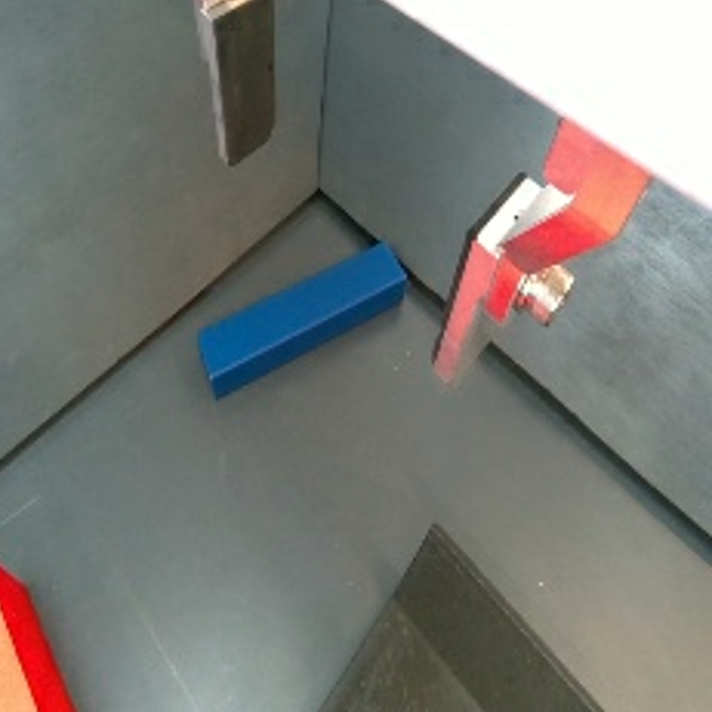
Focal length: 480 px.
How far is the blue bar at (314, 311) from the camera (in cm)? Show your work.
Real span ≈ 14.6 cm
Edge pixels: (207, 365), (400, 269)
Span in pixels = √((400 − 207)² + (365 − 269)²) = 216 px
Depth = focal length × real span / span in pixels = 480 × 14.6 / 216 = 32.4 cm
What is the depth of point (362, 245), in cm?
39.2
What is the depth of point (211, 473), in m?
0.300
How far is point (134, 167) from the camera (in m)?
0.328
